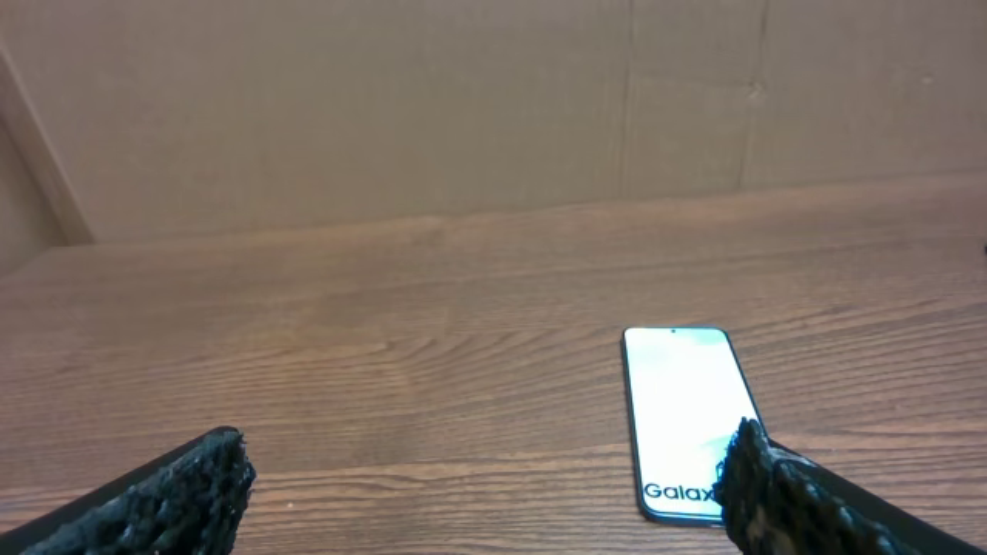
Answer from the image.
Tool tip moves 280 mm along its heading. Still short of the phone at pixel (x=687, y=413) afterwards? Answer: No
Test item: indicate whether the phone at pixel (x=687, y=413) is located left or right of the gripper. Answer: Confirmed: right.
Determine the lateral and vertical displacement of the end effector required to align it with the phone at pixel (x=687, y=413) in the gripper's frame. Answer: Shift 116 mm to the right and 133 mm down.
